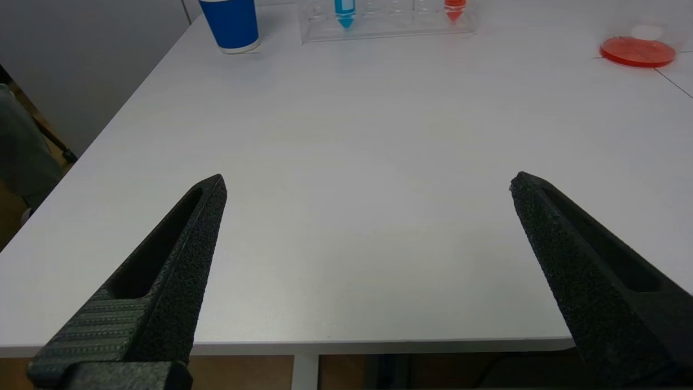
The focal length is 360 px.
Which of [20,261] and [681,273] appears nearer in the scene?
[681,273]

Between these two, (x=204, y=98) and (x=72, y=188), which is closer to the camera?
(x=72, y=188)

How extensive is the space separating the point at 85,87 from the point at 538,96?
35.59 inches

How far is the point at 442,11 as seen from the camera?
1.628 ft

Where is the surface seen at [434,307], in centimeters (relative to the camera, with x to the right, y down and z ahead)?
(5.5, 7.1, 22.9)

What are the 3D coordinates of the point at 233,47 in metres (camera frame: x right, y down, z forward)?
(-0.156, -0.205, 0.500)

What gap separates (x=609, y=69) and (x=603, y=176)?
0.632 ft

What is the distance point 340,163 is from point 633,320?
0.901 ft

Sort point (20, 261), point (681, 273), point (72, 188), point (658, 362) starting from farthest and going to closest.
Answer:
point (72, 188) > point (20, 261) > point (681, 273) > point (658, 362)

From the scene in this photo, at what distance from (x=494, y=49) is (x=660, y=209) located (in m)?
0.28

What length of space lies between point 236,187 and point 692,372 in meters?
0.30

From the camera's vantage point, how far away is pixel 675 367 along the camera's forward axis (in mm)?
61

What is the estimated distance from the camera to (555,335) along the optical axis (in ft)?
0.68

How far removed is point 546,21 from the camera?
50.5 cm

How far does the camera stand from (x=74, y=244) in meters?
0.29

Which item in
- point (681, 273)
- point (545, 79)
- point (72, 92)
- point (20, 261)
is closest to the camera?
point (681, 273)

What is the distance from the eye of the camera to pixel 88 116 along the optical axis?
2.842 ft

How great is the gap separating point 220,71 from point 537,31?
0.43 meters

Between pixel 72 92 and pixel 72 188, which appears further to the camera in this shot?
pixel 72 92

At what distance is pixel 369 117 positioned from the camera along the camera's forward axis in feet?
1.25

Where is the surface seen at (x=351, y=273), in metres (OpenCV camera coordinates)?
(0.003, 0.054, 0.250)

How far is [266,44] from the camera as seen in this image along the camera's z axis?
1.712 feet

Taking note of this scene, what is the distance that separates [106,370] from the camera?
0.197 ft
